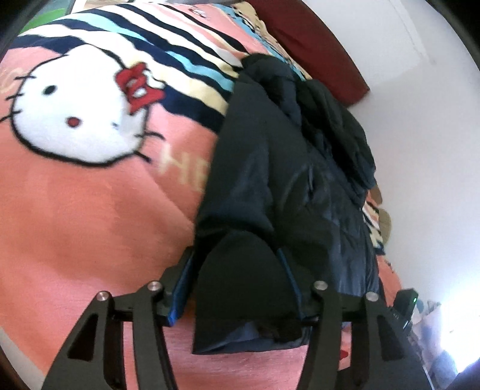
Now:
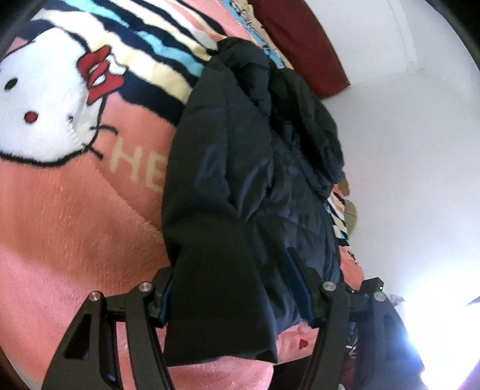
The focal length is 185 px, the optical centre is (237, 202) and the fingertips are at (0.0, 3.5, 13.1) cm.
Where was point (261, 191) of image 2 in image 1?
[304, 194]
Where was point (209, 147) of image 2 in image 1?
[251, 154]
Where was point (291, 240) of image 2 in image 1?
[335, 241]
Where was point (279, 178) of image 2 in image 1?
[319, 182]
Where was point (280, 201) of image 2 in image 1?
[322, 202]
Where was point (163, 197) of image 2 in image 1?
[203, 200]
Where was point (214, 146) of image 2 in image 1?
[255, 153]
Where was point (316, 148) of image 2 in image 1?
[347, 154]
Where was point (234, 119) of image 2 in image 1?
[270, 129]
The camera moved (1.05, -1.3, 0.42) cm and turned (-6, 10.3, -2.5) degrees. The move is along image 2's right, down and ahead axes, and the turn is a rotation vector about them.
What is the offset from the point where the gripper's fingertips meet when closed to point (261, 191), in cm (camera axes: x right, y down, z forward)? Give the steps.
In image 1: (304, 194)
Lens distortion: small
Corrected for the turn = (304, 194) rotated by (6, -10.3, 2.5) degrees = (269, 177)
Shift in y = 177 - 191 = -14 px
Pixels from centre = 177 - 202 = -25 px
Depth = (focal length * move down - pixels from centre * move ahead) / shift = (185 * (-1.3) - (-25) * 0.42) / (-14) = (-240.5 - (-10.5)) / (-14) = -230 / (-14) = 16.4 cm
Right of the camera = (x - centre x) * depth / focal length = (261 - 237) * 16.4 / 185 = 2.1 cm
Down from the camera = (y - centre y) * depth / focal length = (191 - 202) * 16.4 / 185 = -1.0 cm
From the fingertips = (right, down, depth) - fingertips = (2.1, -1.0, 16.4) - (0.0, 3.5, 13.1) = (2.1, -4.5, 3.3) cm
Between the fingers? no
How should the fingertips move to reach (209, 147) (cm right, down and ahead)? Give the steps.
In image 1: (251, 154)
Lens distortion: small
Corrected for the turn = (251, 154) rotated by (6, -10.3, 2.5) degrees = (220, 132)
Shift in y = 132 - 147 = -15 px
Pixels from centre = 132 - 202 = -70 px
Depth = (focal length * move down - pixels from centre * move ahead) / shift = (185 * (-1.3) - (-70) * 0.42) / (-15) = (-240.5 - (-29.4)) / (-15) = -211.1 / (-15) = 14.1 cm
Right of the camera = (x - centre x) * depth / focal length = (209 - 237) * 14.1 / 185 = -2.1 cm
Down from the camera = (y - centre y) * depth / focal length = (147 - 202) * 14.1 / 185 = -4.2 cm
From the fingertips = (right, down, depth) - fingertips = (-2.1, -4.2, 14.1) - (0.0, 3.5, 13.1) = (-2.1, -7.7, 1.0) cm
Between the fingers? no
